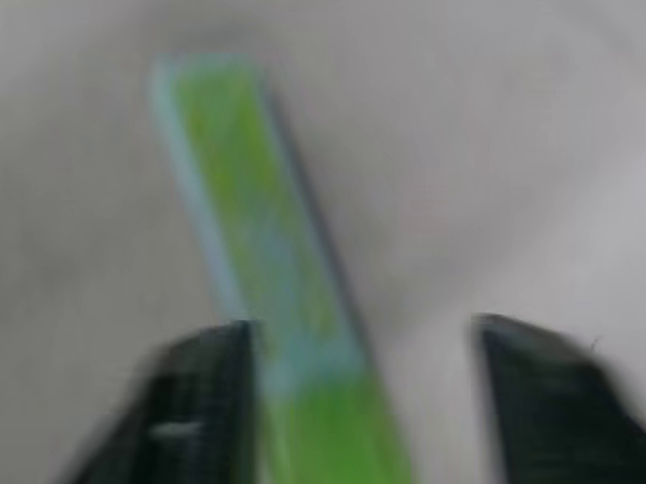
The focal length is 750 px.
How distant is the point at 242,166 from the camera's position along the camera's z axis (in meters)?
0.161

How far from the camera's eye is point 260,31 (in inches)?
7.00

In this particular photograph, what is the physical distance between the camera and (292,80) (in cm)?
17.5

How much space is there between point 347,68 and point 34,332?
0.305 ft

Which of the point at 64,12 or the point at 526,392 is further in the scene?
the point at 64,12

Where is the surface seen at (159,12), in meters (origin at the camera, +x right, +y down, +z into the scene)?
(-0.039, -0.054, 0.174)

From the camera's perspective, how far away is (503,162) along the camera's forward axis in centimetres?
17.8

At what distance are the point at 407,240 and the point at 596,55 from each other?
77 mm

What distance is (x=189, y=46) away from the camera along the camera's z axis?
0.566 ft

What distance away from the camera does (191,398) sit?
0.247 feet

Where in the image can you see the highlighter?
(285,358)

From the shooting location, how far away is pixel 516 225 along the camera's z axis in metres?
0.172

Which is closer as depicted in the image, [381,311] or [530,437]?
[530,437]

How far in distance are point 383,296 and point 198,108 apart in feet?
0.189

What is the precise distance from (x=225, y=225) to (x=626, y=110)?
0.107m

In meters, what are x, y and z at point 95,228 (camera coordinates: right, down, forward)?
(-0.047, -0.003, 0.153)

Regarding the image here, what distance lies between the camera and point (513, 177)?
0.580 feet

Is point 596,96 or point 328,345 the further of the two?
point 596,96
